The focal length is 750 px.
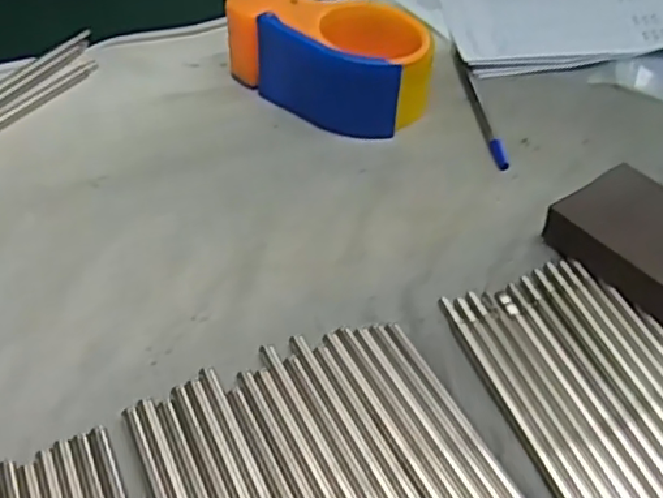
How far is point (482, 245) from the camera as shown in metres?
0.44

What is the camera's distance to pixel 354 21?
0.51 meters

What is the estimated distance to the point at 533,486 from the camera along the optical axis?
329 mm

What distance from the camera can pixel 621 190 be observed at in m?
0.42

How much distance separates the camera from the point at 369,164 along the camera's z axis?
19.17 inches

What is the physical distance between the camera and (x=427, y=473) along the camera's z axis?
13.14 inches

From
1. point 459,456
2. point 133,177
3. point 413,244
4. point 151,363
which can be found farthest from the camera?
point 133,177

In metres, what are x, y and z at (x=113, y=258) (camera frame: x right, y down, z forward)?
(-0.120, 0.006, 0.429)

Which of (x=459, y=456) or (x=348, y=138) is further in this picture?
(x=348, y=138)

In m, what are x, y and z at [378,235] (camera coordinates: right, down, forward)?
(0.028, -0.008, 0.439)

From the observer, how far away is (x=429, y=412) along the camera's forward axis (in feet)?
1.17

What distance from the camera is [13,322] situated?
0.40m

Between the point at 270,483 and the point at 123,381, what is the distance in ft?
0.31

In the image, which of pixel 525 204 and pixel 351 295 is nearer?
pixel 351 295

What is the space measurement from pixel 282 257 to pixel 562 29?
32.3cm

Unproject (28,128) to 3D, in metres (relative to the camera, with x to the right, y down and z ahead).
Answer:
(-0.195, -0.078, 0.506)

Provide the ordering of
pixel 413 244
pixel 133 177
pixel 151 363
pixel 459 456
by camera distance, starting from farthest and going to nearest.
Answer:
pixel 133 177 > pixel 413 244 > pixel 151 363 > pixel 459 456

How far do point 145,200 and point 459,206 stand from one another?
0.19 m

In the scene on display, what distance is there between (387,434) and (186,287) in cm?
14.0

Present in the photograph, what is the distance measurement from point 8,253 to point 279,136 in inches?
7.08

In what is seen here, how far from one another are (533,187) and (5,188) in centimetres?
32.3

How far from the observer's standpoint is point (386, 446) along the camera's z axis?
34.4cm

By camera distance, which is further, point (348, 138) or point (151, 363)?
point (348, 138)
